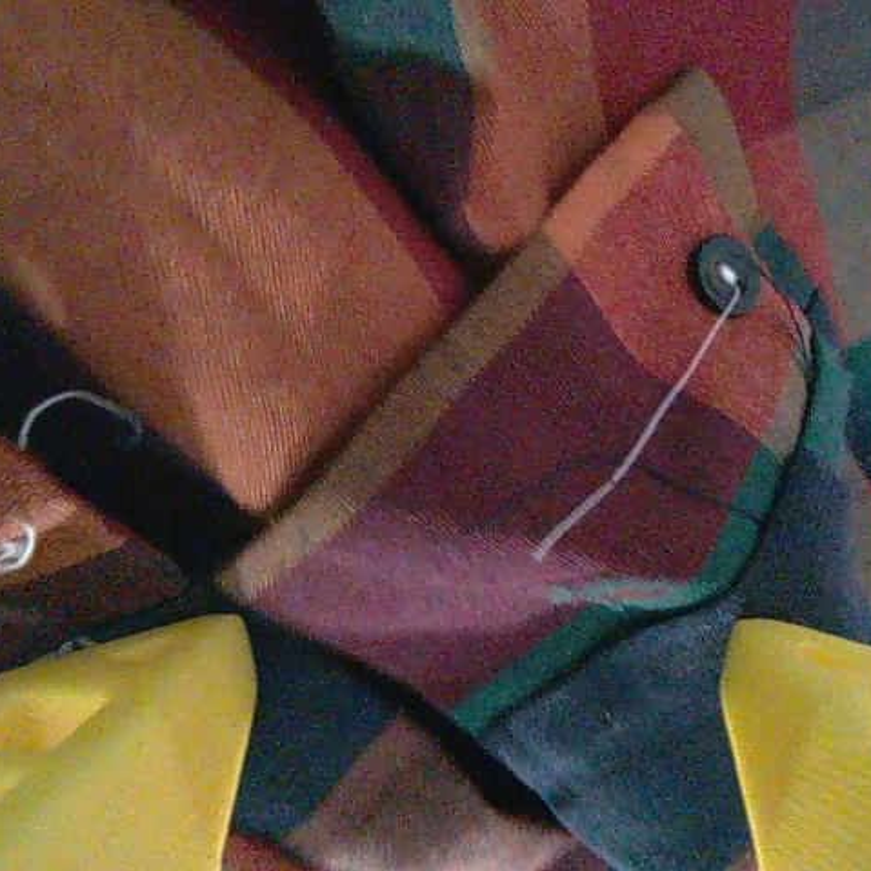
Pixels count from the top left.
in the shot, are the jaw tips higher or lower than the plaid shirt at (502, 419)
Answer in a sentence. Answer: The jaw tips are lower in the shot.
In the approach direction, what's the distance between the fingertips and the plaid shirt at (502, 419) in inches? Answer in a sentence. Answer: Along the gripper's pointing direction, the plaid shirt at (502, 419) lies ahead of the fingertips by 0.4 in.
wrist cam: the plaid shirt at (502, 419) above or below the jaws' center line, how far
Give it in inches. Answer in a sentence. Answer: To line the gripper up with the plaid shirt at (502, 419) in its own frame, it must move 1.2 in up.
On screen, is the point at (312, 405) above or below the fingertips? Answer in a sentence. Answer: The point at (312, 405) appears above the fingertips in the picture.
